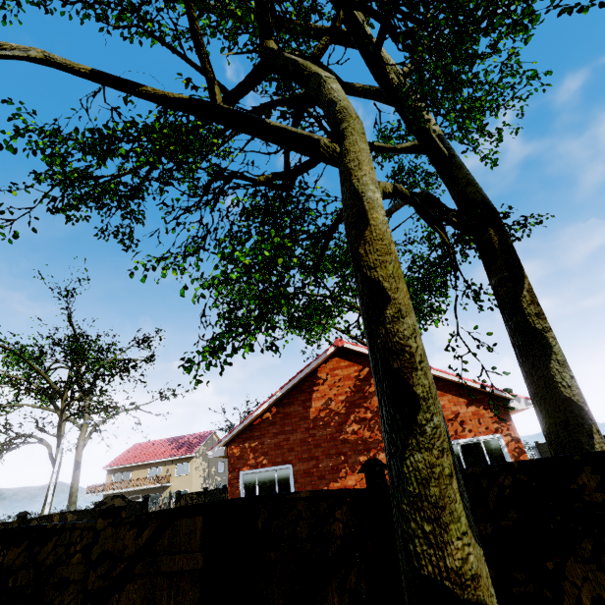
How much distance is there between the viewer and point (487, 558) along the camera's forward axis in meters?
2.71

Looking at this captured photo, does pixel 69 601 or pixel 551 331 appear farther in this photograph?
pixel 551 331

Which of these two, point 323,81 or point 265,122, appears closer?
point 265,122

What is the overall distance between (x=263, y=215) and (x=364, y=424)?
797cm

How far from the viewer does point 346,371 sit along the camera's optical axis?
12229 millimetres

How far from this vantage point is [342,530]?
10.0ft

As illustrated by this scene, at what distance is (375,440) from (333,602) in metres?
8.65

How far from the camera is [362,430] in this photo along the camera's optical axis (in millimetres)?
11165

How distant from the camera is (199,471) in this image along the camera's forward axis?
41.5 meters

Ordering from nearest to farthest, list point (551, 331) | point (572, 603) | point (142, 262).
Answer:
point (572, 603) < point (551, 331) < point (142, 262)

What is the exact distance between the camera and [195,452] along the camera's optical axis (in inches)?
1639

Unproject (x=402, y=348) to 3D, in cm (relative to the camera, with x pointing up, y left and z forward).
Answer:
(-29, -64, 201)

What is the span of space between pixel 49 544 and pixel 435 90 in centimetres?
1030

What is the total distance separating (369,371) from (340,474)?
3.69 meters

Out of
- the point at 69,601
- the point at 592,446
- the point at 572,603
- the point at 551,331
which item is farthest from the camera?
the point at 551,331

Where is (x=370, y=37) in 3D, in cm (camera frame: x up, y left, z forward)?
(473, -123, 557)

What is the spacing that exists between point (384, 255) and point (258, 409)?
36.2 feet

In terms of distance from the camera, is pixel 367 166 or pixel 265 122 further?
pixel 265 122

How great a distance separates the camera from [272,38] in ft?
16.6

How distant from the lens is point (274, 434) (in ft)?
39.0

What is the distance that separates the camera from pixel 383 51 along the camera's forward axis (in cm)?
1002

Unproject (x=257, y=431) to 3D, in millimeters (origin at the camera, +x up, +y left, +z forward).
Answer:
(-4956, 1702, 12098)

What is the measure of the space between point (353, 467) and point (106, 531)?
875 centimetres
